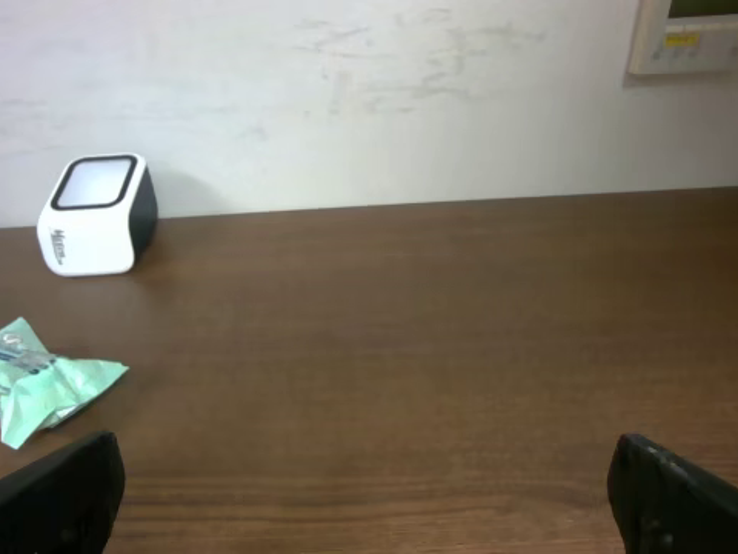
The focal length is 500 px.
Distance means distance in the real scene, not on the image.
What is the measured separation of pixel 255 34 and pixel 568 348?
440 mm

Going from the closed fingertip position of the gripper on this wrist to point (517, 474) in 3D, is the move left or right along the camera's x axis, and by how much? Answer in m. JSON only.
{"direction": "right", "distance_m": 0.086}

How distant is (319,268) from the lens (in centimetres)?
49.9

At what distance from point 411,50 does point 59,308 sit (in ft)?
1.45

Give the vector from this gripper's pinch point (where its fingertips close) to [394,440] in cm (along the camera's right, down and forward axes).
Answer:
(1.7, 6.7, 21.4)

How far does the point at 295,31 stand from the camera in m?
0.53

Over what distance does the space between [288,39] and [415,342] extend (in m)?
0.36

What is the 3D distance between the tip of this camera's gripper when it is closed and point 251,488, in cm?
21.6

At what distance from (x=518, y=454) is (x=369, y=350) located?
13.5 cm

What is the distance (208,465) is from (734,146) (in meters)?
0.70

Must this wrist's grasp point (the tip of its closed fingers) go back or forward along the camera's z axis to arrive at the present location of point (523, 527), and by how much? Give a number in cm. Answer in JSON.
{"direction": "forward", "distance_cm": 16.3}

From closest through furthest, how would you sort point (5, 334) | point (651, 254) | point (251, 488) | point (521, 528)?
1. point (521, 528)
2. point (251, 488)
3. point (5, 334)
4. point (651, 254)

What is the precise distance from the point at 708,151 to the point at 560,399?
48.1cm

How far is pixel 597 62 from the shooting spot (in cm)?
56.4

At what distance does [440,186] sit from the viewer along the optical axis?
2.062ft

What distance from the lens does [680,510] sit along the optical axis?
75mm

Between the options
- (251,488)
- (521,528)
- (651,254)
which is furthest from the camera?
(651,254)

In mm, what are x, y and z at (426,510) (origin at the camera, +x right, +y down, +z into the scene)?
(31, 125, 268)

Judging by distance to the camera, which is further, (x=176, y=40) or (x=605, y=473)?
(x=176, y=40)

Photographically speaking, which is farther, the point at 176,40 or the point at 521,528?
the point at 176,40

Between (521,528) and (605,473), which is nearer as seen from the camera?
(521,528)

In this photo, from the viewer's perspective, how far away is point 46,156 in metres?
0.58

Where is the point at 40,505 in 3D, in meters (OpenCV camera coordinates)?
(-0.048, 0.033, 0.072)

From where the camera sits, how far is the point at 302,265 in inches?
19.95

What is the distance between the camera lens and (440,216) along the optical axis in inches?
23.51

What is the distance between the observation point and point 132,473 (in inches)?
11.58

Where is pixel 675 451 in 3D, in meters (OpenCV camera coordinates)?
(0.182, 0.103, 0.296)
